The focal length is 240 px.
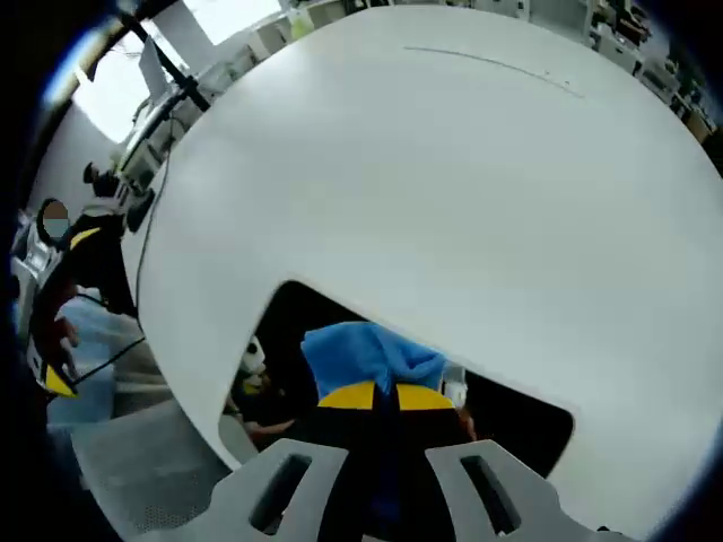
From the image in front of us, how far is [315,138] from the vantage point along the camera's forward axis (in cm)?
21.5

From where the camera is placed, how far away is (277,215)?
19.3 cm

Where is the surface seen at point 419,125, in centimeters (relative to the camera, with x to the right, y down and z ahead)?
(4.5, -14.1, 19.0)

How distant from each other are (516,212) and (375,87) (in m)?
0.226

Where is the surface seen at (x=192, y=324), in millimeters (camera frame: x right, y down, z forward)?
(-179, 49, 185)

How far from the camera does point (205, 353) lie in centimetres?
17.2

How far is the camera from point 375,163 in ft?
0.609

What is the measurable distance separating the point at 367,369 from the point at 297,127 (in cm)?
26.5

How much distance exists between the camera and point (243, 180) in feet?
0.734

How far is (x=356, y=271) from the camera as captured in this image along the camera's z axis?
0.528 ft

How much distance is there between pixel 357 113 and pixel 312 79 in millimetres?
169

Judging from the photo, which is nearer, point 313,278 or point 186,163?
point 313,278

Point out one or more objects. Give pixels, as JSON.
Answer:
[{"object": "mirror", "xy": [531, 422]}]

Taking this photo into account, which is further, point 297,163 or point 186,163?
point 186,163

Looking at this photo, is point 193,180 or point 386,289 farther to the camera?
point 193,180

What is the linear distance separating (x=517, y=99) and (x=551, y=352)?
0.881 feet

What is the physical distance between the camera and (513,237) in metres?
0.144

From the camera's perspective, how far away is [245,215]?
0.205 m
